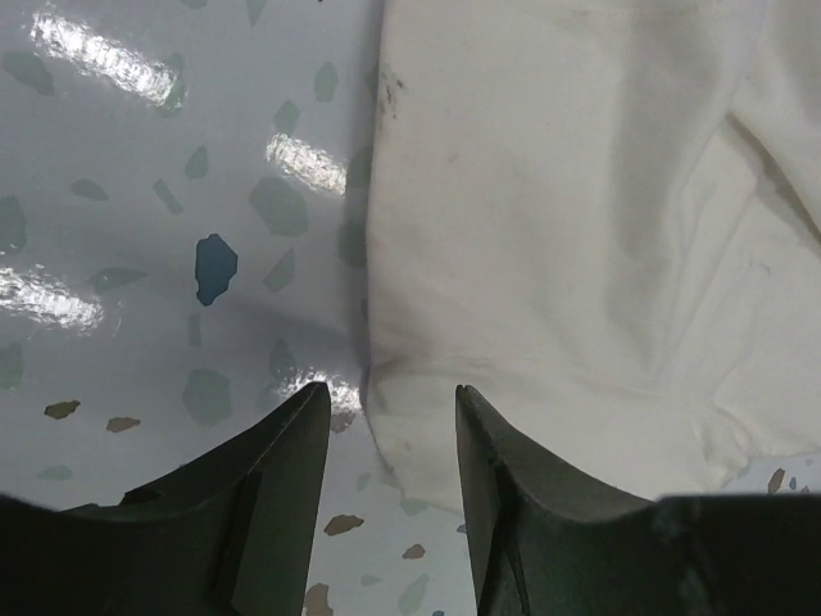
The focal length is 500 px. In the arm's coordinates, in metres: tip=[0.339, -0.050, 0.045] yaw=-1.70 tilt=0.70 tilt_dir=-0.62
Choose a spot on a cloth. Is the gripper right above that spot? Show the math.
Cloth: at (594, 244)
Going straight down, the gripper lands at: (359, 359)
Offset right in the picture ≈ 0.102 m
Offset up in the picture ≈ 0.038 m
Picture right, in the arm's axes = (cos(yaw), sin(yaw)) = (cos(-1.70), sin(-1.70)) = (-0.129, -0.992)
Picture up, in the arm's axes = (-sin(yaw), cos(yaw)) = (0.992, -0.129)
Move = offset right × picture right + offset up × picture up = 0.102 × (-0.129, -0.992) + 0.038 × (0.992, -0.129) = (0.025, -0.106) m
Goal = tip + move = (0.339, -0.050) + (0.025, -0.106) = (0.364, -0.156) m
Length of the move = √(0.025² + (-0.106)²) = 0.109 m
Lined up (within 0.02 m)? 0.109 ≥ 0.02, so no
